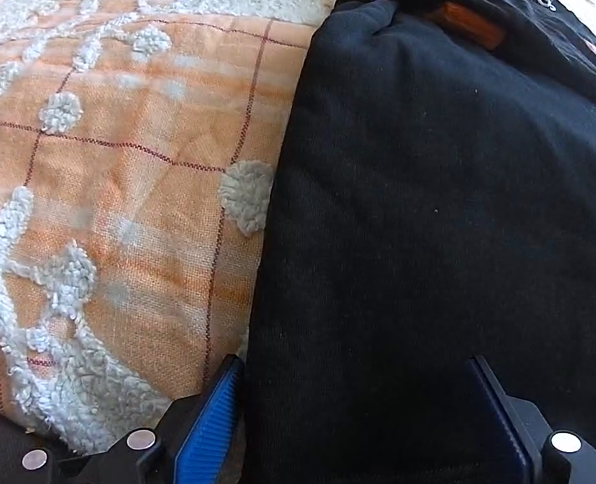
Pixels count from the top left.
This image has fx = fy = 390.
(1) Point to a black sweater, then give the depth in cm.
Solution: (x=480, y=219), 13 centimetres
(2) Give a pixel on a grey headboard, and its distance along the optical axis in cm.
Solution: Not in this picture
(3) From the camera, how far is the surface at (x=404, y=260) (cm)? Round it. Leave out the unit.
Solution: 12
